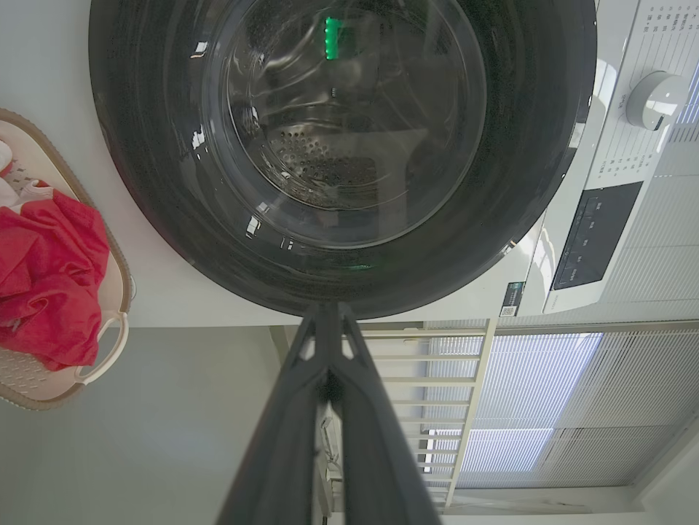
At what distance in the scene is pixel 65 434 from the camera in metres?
0.53

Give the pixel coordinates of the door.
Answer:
[341, 153]

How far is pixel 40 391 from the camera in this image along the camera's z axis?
14.59 inches

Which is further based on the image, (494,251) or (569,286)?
(569,286)

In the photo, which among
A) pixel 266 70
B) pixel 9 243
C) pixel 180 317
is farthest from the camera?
pixel 180 317

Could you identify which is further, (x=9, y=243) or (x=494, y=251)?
(x=494, y=251)

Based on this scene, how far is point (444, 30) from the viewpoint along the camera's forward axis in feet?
1.16

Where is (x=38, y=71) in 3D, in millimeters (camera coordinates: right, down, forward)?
(-361, -222, 368)

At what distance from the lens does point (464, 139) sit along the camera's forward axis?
411 mm

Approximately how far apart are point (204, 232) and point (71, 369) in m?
0.23

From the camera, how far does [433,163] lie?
446mm

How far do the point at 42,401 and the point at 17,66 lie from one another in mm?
385

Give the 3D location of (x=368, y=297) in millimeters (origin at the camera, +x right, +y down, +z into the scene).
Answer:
(23, 45, 465)

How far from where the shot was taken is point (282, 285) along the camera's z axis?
469 millimetres

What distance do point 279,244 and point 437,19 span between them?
1.029 feet

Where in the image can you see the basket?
(61, 383)

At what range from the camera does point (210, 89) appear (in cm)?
38.5

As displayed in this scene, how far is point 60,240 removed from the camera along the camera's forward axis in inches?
15.14

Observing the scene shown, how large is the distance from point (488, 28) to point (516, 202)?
0.18 m
